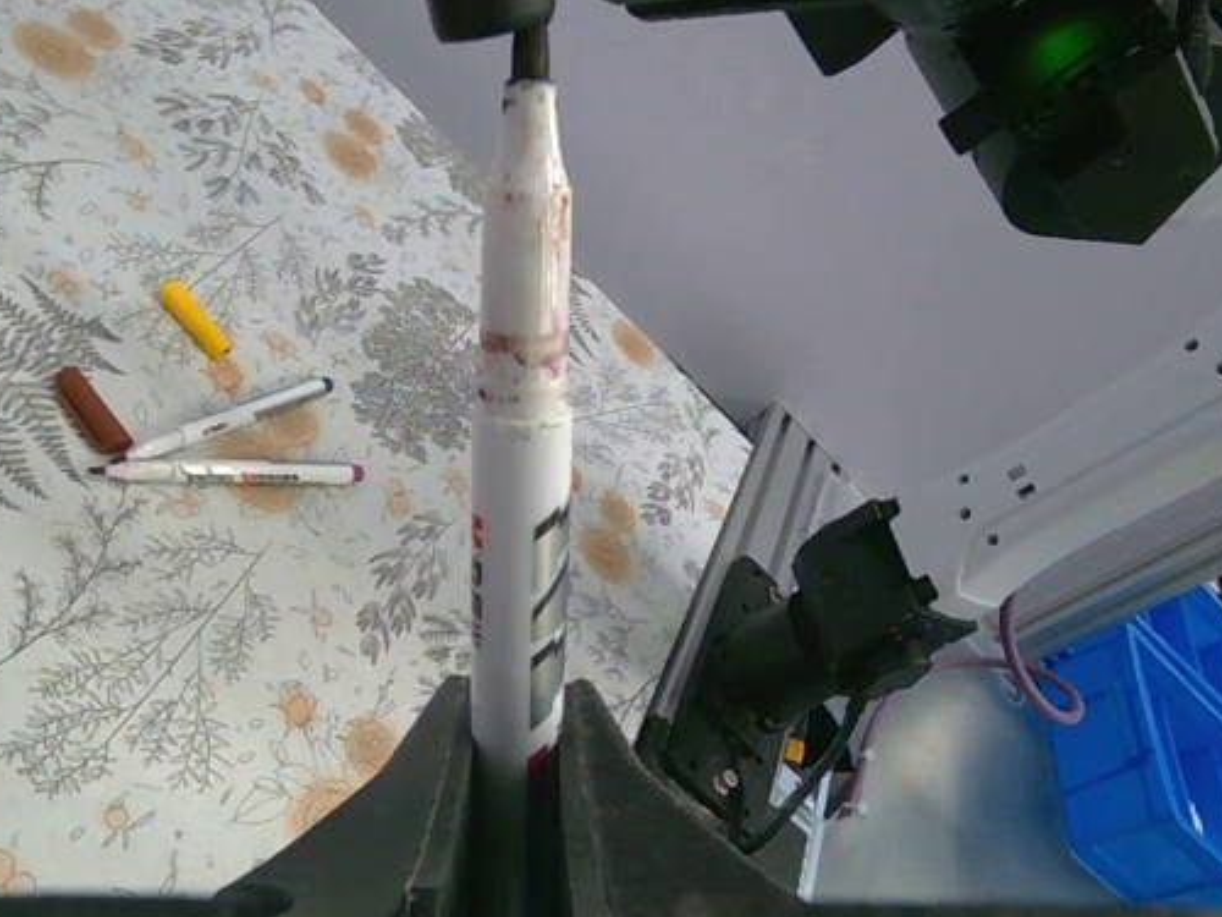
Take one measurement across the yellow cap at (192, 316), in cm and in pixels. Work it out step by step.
True size ≈ 4.4 cm
Edge pixels: (164, 285), (226, 354)
Size in the image = √((226 - 164)² + (354 - 285)²) = 93 px
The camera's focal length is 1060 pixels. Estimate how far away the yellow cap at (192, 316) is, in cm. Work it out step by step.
Distance = focal length · true size / size in the image = 1060 · 4.4 / 93 = 50.2 cm
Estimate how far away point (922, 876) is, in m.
0.66
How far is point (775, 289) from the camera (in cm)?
81.2
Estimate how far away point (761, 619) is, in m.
0.61
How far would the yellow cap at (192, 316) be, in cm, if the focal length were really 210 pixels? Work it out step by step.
Distance = focal length · true size / size in the image = 210 · 4.4 / 93 = 9.9 cm
